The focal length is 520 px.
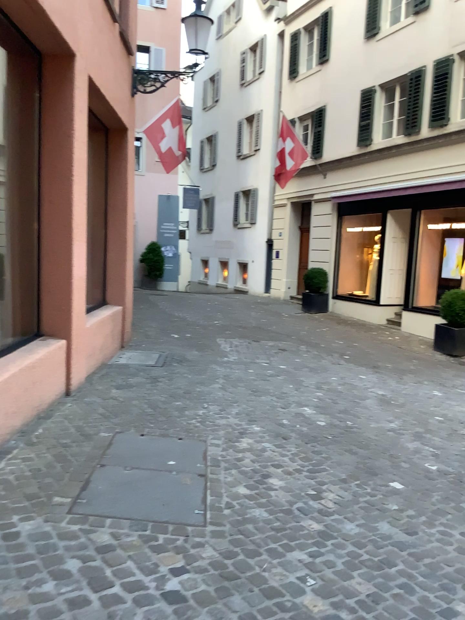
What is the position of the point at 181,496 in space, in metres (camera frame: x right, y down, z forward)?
(-0.29, 1.12, 2.98)

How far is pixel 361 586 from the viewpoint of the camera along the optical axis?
7.59 feet

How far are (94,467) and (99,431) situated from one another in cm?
71

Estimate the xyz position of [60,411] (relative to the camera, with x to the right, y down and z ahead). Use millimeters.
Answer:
(-1424, 904, 4301)

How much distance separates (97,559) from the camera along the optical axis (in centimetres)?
226

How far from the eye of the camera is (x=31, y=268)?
4.84m

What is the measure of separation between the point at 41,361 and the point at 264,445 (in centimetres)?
192

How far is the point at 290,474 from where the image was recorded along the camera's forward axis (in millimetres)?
3525

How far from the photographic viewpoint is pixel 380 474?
3.70 meters

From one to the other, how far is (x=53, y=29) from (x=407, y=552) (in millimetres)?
4431

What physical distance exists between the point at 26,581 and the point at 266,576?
3.29 feet

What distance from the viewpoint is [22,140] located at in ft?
15.3

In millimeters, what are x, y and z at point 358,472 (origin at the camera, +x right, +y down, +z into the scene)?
(910, 1213, 3705)

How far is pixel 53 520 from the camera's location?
253cm

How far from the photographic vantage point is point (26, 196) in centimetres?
477

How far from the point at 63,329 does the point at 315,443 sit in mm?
2496

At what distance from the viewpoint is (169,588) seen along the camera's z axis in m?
2.12
